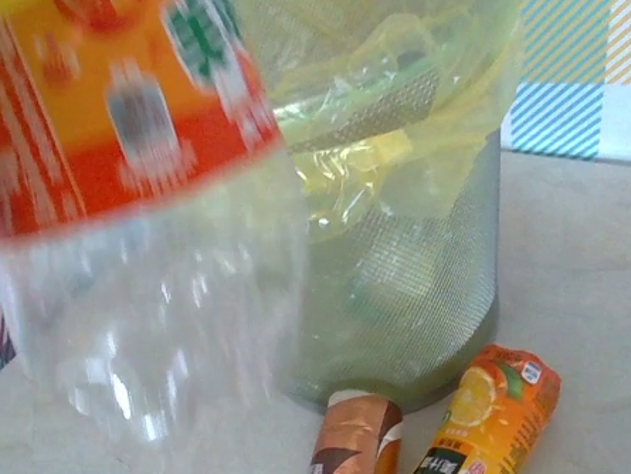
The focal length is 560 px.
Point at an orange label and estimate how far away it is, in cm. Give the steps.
Pixel: (506, 395)
Opposite edges: (447, 414), (525, 457)
Apparent size = √((525 - 447)² + (457 - 414)²) = 89 px
Real size ≈ 5.2 cm
Distance from the camera = focal length · real size / apparent size = 560 · 5.2 / 89 = 32.7 cm
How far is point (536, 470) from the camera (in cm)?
37.1
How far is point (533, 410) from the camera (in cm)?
34.9
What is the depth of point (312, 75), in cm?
21.7
